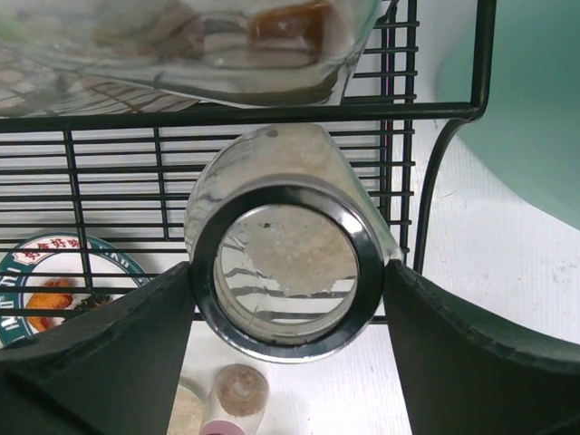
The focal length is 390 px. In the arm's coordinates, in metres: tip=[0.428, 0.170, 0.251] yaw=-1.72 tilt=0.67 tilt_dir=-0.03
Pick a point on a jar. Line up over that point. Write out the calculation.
Jar: pixel (237, 398)
Where the gripper would land: (289, 267)
Offset right in the picture: about -0.088 m
Offset up in the picture: about -0.239 m
Picture right, in the arm's axes = (cos(yaw), sin(yaw)) = (cos(-1.72), sin(-1.72)) = (-0.149, -0.989)
Picture up, in the arm's axes = (-sin(yaw), cos(yaw)) = (0.989, -0.149)
Move = offset right * picture right + offset up * picture up = -0.088 * (-0.149, -0.989) + (-0.239) * (0.989, -0.149) = (-0.223, 0.123) m
New position = tip + move = (0.428, 0.170) + (-0.223, 0.123) = (0.205, 0.293) m
Length of the move = sqrt((-0.223)^2 + 0.123^2) = 0.255 m
Lined up to begin with (within 0.02 m)? 0.255 >= 0.02, so no
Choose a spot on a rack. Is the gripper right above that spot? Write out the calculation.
Rack: pixel (91, 176)
Where the gripper would land: (289, 267)
Offset right in the picture: about -0.228 m
Offset up in the picture: about 0.012 m
Picture right, in the arm's axes = (cos(yaw), sin(yaw)) = (cos(-1.72), sin(-1.72)) = (-0.149, -0.989)
Picture up, in the arm's axes = (-sin(yaw), cos(yaw)) = (0.989, -0.149)
Move = offset right * picture right + offset up * picture up = -0.228 * (-0.149, -0.989) + 0.012 * (0.989, -0.149) = (0.046, 0.224) m
New position = tip + move = (0.428, 0.170) + (0.046, 0.224) = (0.474, 0.394) m
Length of the move = sqrt(0.046^2 + 0.224^2) = 0.229 m
Lined up (within 0.02 m)? 0.229 >= 0.02, so no
